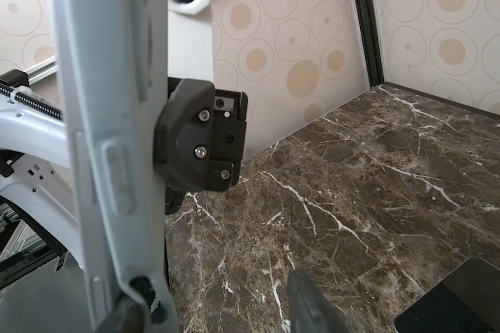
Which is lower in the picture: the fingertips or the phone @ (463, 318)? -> the phone @ (463, 318)
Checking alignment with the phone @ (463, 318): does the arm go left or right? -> right
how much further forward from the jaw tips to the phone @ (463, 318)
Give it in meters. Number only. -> 0.129
